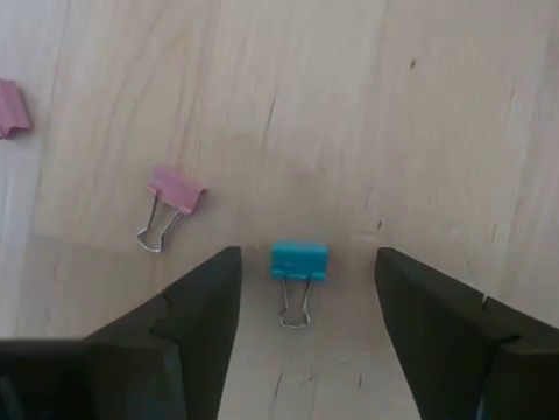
Input: how far away is the surface at (30, 222) from the camera in this shot
I need it in metres.
Output: 0.112
Input: Tell me which of the surface at (21, 378) and the surface at (28, 160) is more distant from the lens.
Output: surface at (28, 160)
Input: Estimate, in the real 3D scene, the distance from the surface at (28, 160) to the surface at (21, 378). I need it in metres.
Output: 0.097
